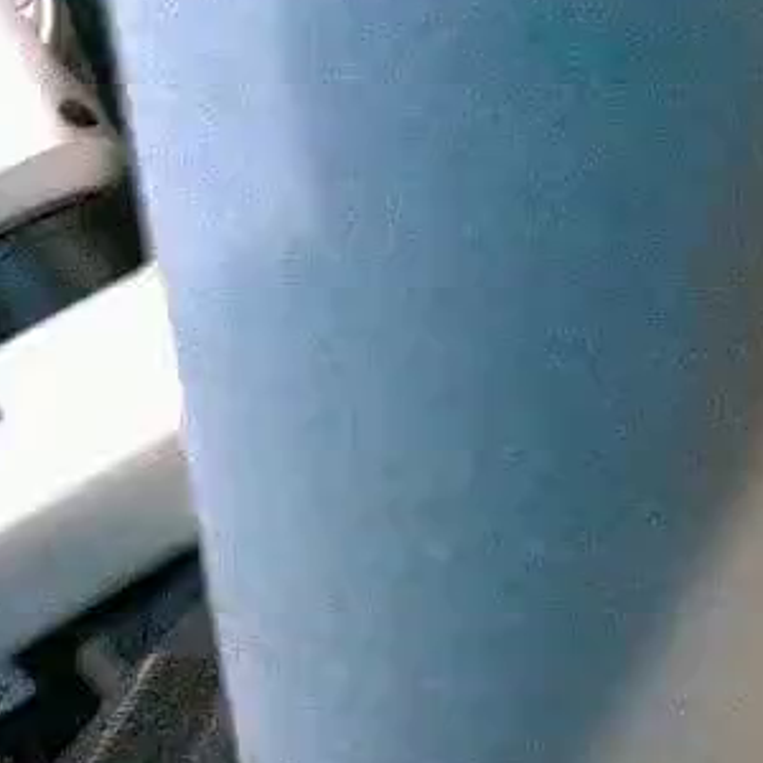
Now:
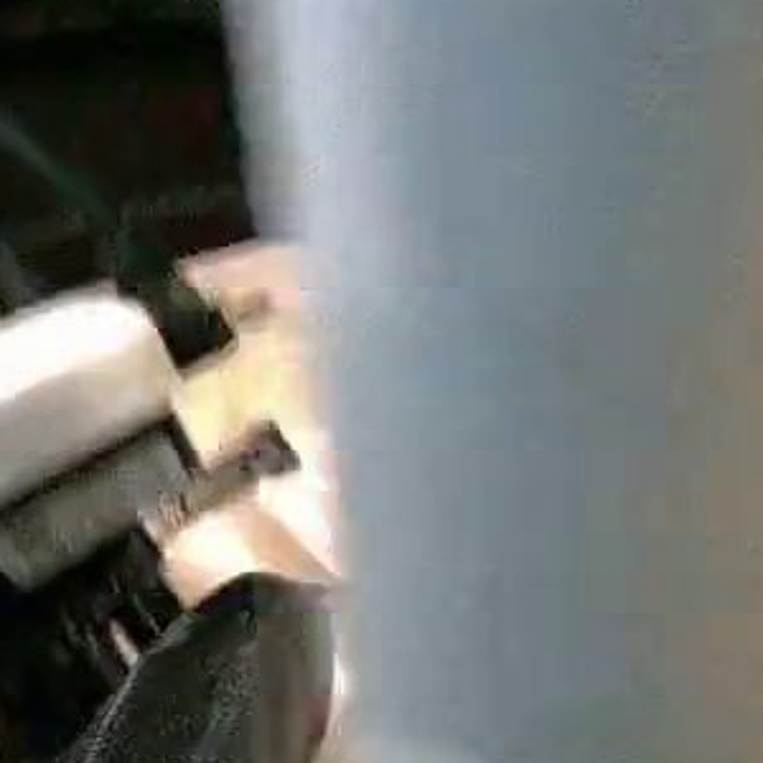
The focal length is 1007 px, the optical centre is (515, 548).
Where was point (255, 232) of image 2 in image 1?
hidden
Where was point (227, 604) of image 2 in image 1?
on the gripper
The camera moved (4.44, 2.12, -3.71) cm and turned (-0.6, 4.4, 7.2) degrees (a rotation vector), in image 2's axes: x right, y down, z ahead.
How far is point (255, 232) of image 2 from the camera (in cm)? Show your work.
In image 1: hidden, so can't triangulate
Depth ≈ 53.4 cm
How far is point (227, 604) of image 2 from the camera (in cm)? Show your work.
In image 1: it moves with the camera, so can't triangulate
Depth ≈ 8.2 cm
